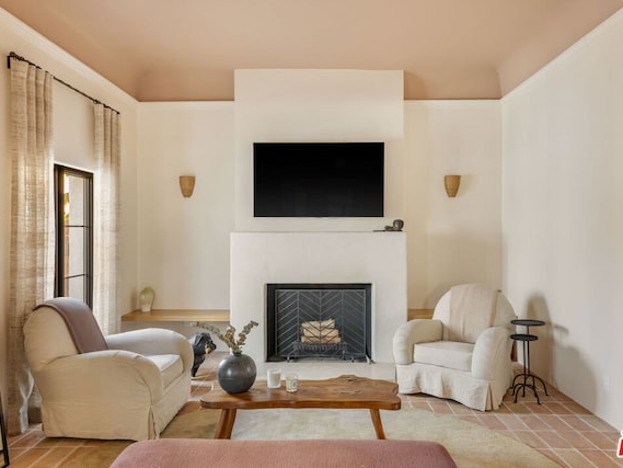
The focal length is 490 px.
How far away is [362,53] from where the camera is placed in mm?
4828

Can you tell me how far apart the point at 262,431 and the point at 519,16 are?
3.80m

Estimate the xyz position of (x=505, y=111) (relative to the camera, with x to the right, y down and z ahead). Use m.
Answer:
(2.13, -1.35, 5.36)

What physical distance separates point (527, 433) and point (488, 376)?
1.61 feet

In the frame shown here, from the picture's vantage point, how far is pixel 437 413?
142 inches

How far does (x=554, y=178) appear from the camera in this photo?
13.7 ft

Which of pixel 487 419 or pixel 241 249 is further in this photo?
pixel 241 249

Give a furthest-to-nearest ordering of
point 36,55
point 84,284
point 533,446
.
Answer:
1. point 84,284
2. point 36,55
3. point 533,446

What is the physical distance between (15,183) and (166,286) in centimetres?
251

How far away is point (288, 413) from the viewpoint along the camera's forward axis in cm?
366

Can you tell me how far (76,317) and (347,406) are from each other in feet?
6.30

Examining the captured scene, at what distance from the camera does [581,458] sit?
9.40 ft

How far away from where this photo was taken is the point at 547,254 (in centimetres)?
430

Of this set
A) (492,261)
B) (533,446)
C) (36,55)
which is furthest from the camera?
(492,261)

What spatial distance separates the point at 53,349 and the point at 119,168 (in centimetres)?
235

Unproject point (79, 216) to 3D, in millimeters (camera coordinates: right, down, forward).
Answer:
(-2116, -160, 4509)

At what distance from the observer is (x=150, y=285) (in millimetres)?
5634

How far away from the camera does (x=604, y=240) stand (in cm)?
343

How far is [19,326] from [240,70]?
3276 millimetres

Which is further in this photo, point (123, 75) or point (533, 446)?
point (123, 75)

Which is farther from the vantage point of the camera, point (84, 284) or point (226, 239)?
point (226, 239)

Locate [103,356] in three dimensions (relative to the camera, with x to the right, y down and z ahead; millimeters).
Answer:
(-1310, 773, 3113)

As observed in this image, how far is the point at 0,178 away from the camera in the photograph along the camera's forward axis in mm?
3268
